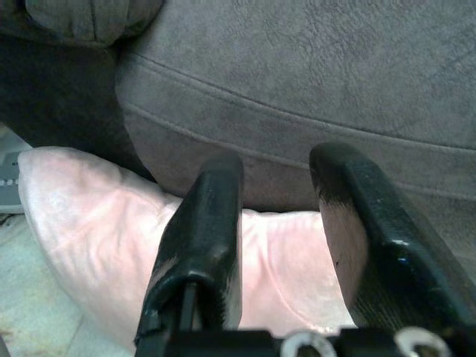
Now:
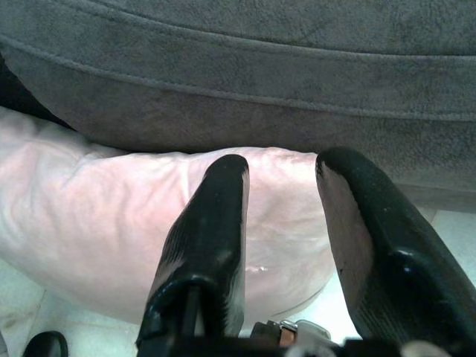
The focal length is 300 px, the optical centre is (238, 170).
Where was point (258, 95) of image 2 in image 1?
hidden
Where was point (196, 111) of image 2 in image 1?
[282, 178]
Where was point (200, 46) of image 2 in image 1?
[303, 129]
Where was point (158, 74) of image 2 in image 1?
[258, 146]
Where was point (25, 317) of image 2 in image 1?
[54, 356]
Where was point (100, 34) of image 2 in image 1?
[219, 113]
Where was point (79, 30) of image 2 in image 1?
[202, 108]
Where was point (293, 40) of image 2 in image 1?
[385, 131]
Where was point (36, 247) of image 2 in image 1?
[112, 287]
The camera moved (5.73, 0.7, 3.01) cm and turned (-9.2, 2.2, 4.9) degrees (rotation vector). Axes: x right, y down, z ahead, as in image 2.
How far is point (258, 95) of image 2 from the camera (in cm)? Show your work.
Same point in image 1: hidden, so can't triangulate
Depth ≈ 20.4 cm
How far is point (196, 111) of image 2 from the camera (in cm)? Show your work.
Same point in image 1: (282, 178)
Lens distortion: small
Without the rotation = (282, 178) rotated by (9.2, -2.2, -4.9) degrees = (269, 126)
Disparity in x = 269 − 196 = 73 px
Pixels from centre = 269 − 238 = 31 px
Depth = (focal length × move right − pixels from centre × move ahead) ÷ disparity = (300 × 5.73 − 31 × 3.01) ÷ 73 = (1719 − 93.31) ÷ 73 = 1625.69 ÷ 73 = 22.3 cm
